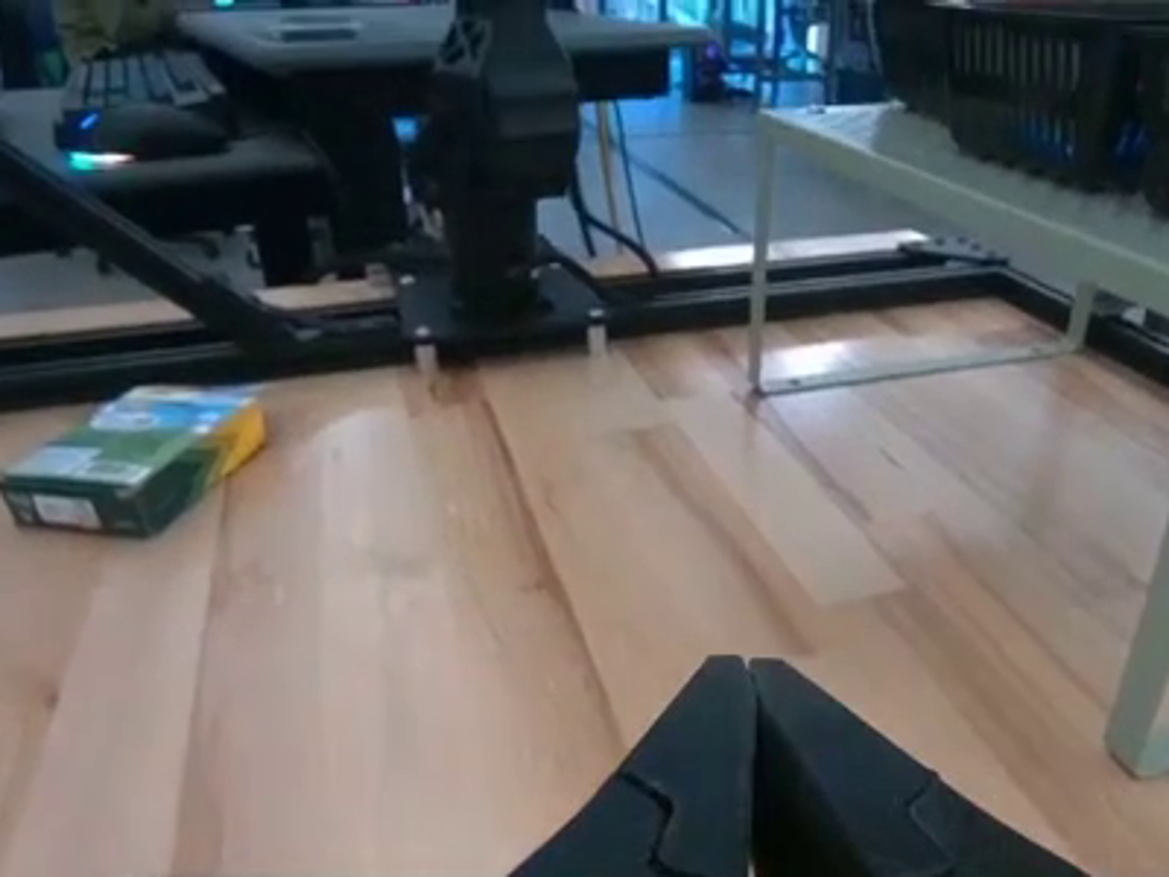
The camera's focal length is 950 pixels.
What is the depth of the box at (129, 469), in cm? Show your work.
True size ≈ 11.6 cm
Edge pixels: (43, 525), (252, 390)
Size in the image = √((252 - 43)² + (525 - 390)²) = 249 px
Distance from the camera = focal length · true size / size in the image = 950 · 11.6 / 249 = 44.3 cm
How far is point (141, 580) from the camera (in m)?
0.393
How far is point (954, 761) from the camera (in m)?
0.307
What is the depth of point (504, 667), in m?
0.346
